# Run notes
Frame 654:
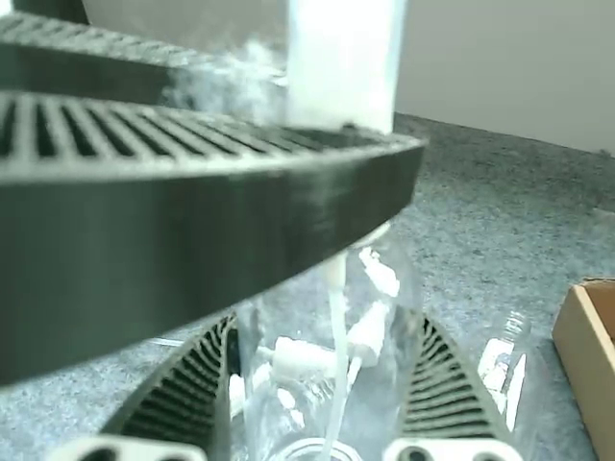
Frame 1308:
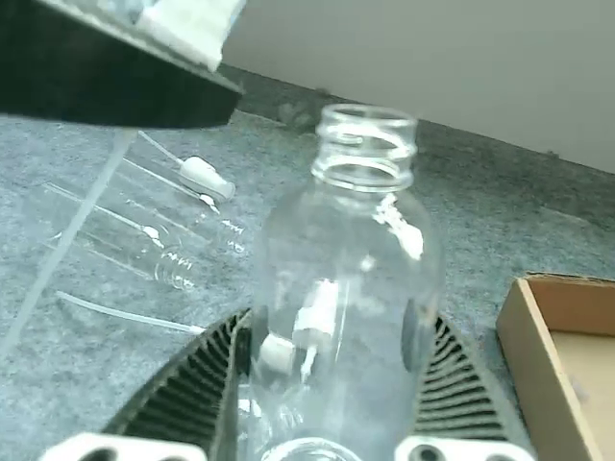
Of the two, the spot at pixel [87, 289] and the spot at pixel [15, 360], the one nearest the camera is the spot at pixel [15, 360].
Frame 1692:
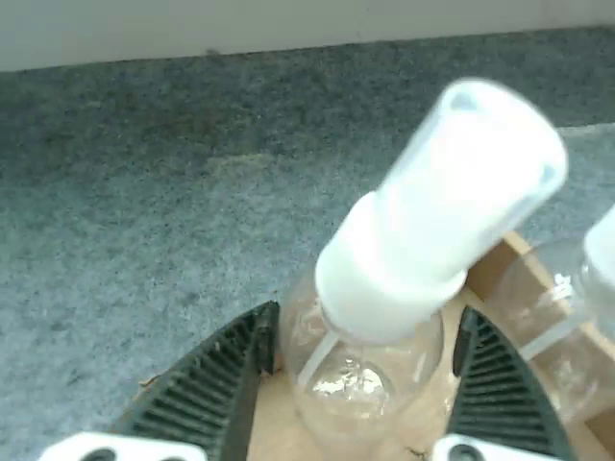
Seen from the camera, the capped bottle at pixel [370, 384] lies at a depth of 4.0 inches.
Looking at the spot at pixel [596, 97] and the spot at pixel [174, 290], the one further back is the spot at pixel [596, 97].
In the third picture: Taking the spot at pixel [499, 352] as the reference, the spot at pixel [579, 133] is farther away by 5.8 inches.
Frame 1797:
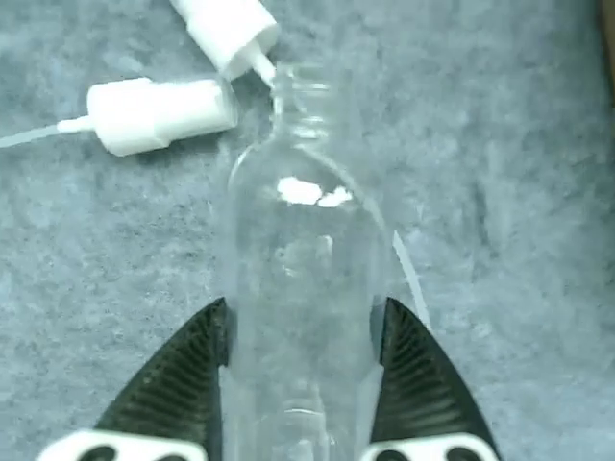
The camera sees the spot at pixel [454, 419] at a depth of 3.3 inches.
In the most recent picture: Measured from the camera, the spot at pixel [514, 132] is 5.5 inches away.
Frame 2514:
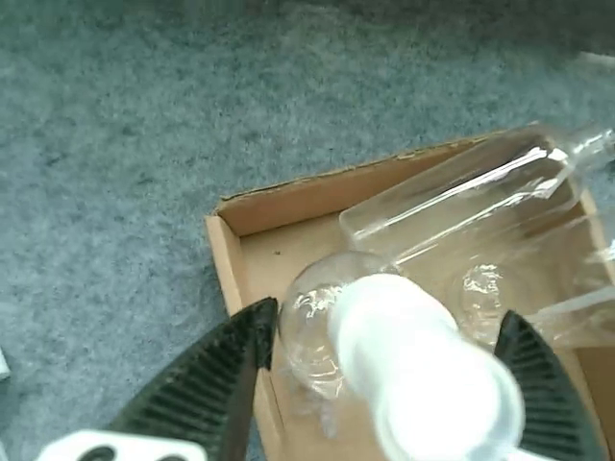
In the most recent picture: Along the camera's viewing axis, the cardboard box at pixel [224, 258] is 6.2 inches out.
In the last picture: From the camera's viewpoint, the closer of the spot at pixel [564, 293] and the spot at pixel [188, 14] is the spot at pixel [564, 293].
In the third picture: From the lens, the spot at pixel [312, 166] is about 9.5 inches away.
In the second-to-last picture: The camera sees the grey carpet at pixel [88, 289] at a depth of 6.6 inches.
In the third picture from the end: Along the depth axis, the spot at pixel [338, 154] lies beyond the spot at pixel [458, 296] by 1.9 inches.
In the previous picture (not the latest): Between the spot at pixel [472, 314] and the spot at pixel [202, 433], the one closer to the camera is the spot at pixel [202, 433].
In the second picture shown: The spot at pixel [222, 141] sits 15.5 inches from the camera.
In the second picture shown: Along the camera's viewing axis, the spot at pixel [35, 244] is 11.0 inches out.
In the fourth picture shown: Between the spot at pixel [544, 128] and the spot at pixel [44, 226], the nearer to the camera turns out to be the spot at pixel [544, 128].
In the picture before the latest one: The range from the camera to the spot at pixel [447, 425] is 3.2 inches.
